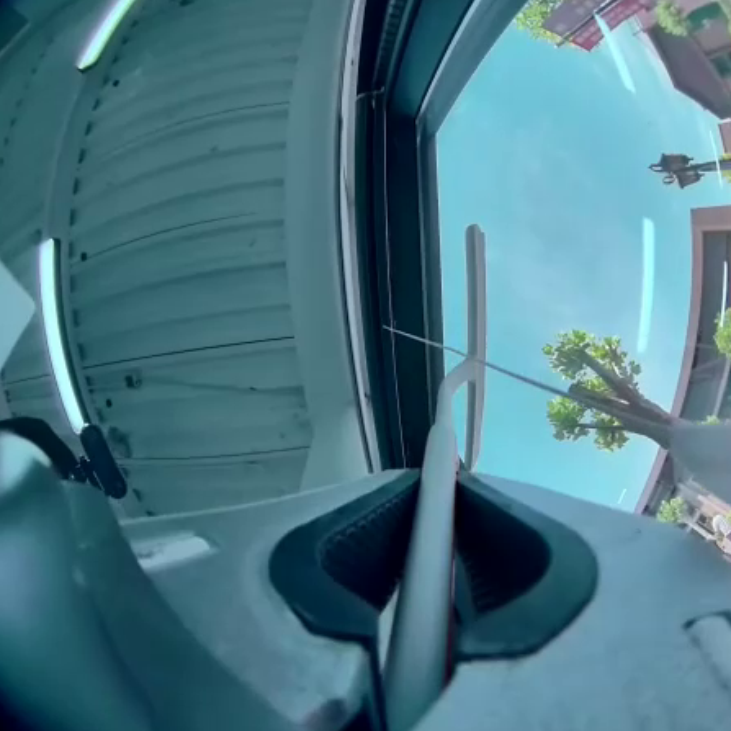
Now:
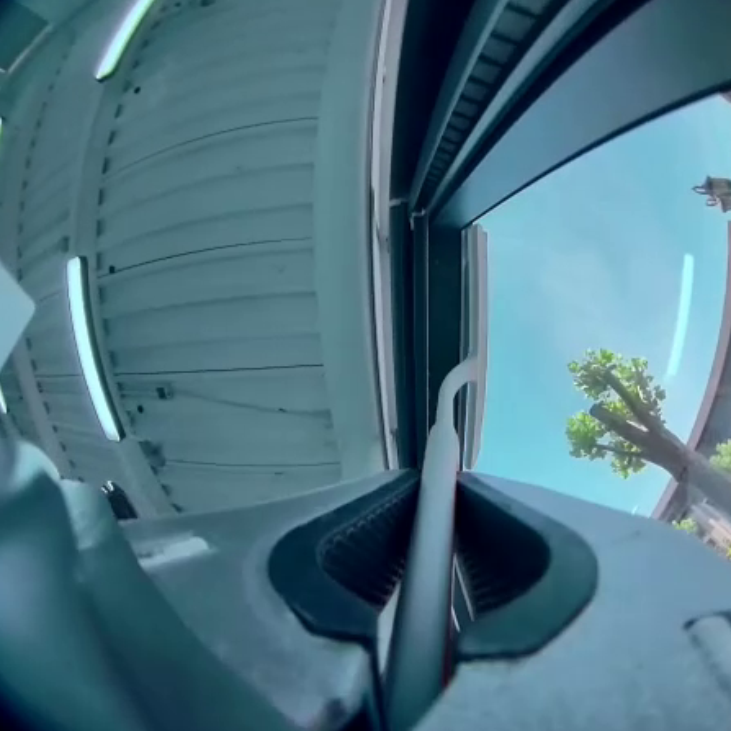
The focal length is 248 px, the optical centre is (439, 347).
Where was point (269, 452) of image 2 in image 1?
[240, 439]
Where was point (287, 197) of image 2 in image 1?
[259, 174]
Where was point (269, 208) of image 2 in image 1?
[242, 185]
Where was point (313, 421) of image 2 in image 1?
[285, 399]
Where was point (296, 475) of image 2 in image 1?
[271, 463]
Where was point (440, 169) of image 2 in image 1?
[393, 38]
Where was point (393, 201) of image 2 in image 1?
[360, 97]
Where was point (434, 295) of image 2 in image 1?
[392, 160]
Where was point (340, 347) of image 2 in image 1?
[311, 310]
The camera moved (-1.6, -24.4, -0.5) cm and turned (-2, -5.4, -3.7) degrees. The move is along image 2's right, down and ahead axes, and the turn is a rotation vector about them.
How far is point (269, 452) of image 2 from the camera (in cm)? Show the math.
Same point in image 1: (240, 439)
Lens distortion: too large to triangulate
Estimated depth ≈ 138.2 cm
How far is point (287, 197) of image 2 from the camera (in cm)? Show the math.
Same point in image 1: (259, 174)
Lens distortion: too large to triangulate
Estimated depth ≈ 106.4 cm
